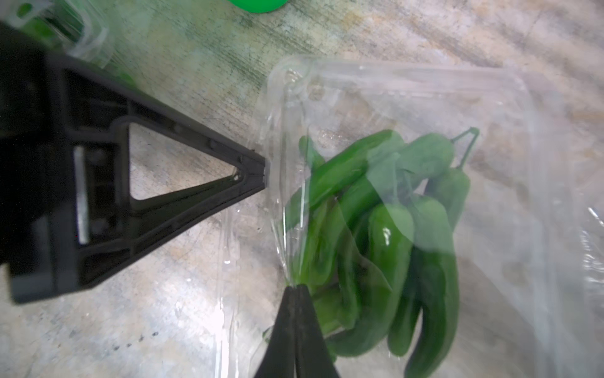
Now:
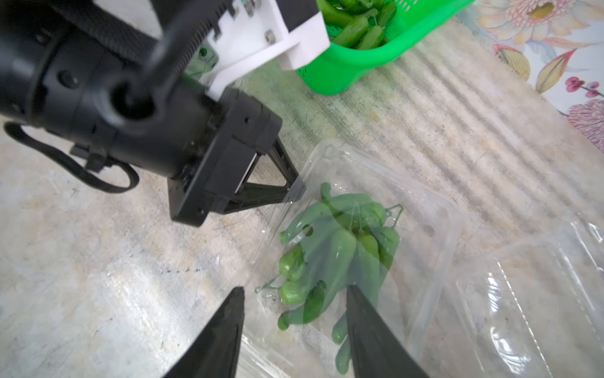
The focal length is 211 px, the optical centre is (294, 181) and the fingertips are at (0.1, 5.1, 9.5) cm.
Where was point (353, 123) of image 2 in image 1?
[323, 41]
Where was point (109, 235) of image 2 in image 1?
[20, 327]
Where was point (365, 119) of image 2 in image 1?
[339, 28]
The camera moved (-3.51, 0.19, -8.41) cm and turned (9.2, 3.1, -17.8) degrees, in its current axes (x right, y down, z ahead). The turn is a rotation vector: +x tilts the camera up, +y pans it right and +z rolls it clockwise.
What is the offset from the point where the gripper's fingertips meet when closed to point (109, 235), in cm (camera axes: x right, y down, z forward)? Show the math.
Same point in image 1: (20, 327)
Lens distortion: small
With the camera's turn undone = (20, 327) rotated by (-9.2, -3.1, 17.8) degrees = (-90, 282)
Disparity in x = -90 - 109 = -199 px
Pixels from centre = -90 - 294 = -384 px
Depth = (focal length × move right - pixels from centre × move ahead) / disparity = (211 × (-3.51) - (-384) × (-8.41)) / (-199) = (-740.61 - 3229.44) / (-199) = -3970.05 / (-199) = 19.9 cm
Right of the camera ≈ -17.5 cm
Down from the camera ≈ 4.8 cm
Offset = (right, down, depth) - fingertips = (-17.5, 4.8, 19.9) - (0.1, 5.1, 9.5) = (-17.6, -0.3, 10.4) cm
Is that point where the fingertips would close? no
